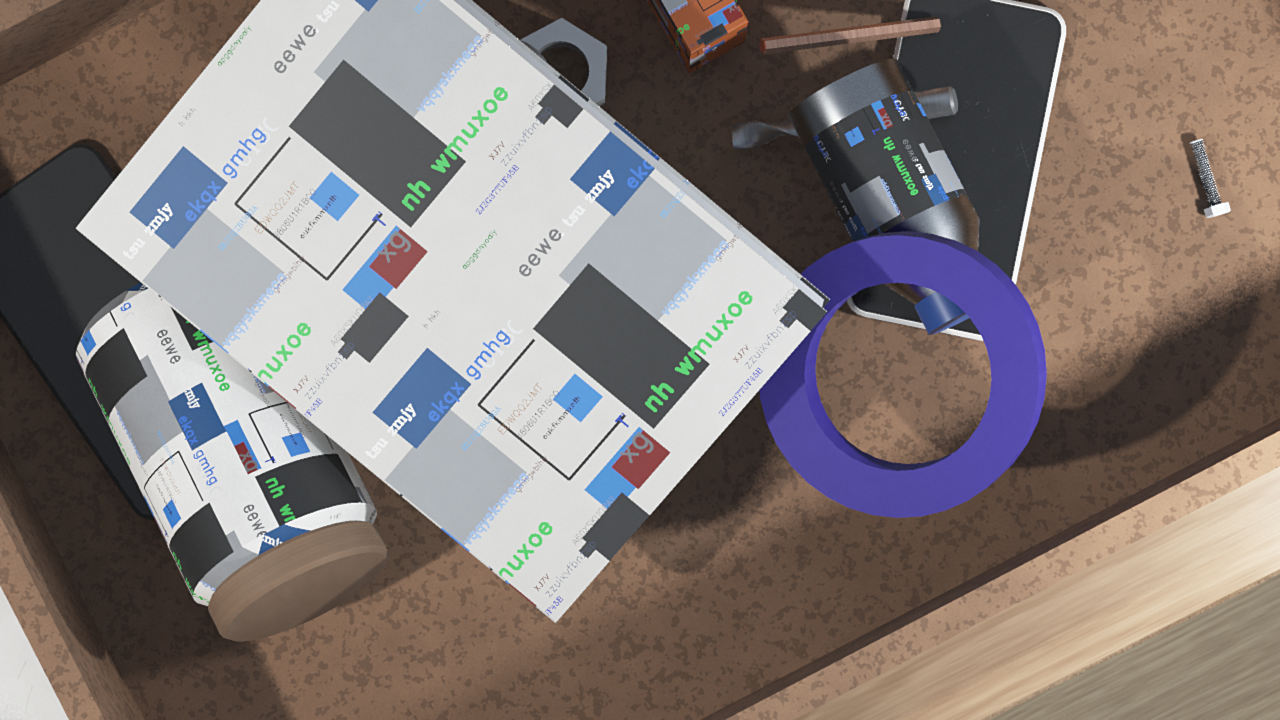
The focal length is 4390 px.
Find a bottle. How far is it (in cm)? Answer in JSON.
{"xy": [887, 170], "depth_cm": 178.4}
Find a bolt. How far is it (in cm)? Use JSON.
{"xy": [1208, 182], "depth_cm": 185.3}
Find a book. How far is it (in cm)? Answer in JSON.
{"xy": [457, 274], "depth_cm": 173.8}
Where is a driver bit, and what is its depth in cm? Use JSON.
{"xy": [849, 35], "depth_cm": 183.4}
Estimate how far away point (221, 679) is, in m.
1.853
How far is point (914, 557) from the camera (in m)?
1.854
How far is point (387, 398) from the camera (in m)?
1.753
